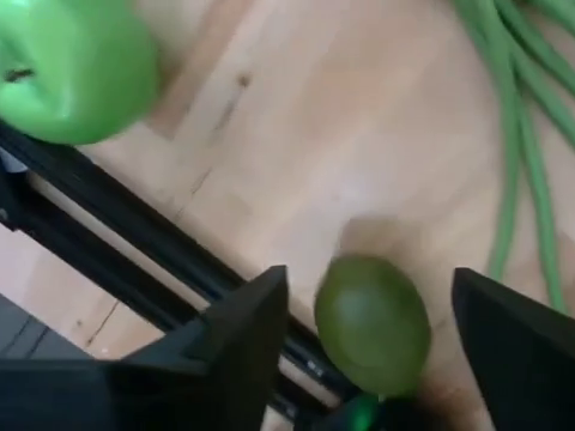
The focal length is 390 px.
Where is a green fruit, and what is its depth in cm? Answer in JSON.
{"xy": [370, 316], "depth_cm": 21.6}
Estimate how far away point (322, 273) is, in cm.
26.6
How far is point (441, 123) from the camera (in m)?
0.208
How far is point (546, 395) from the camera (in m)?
0.066
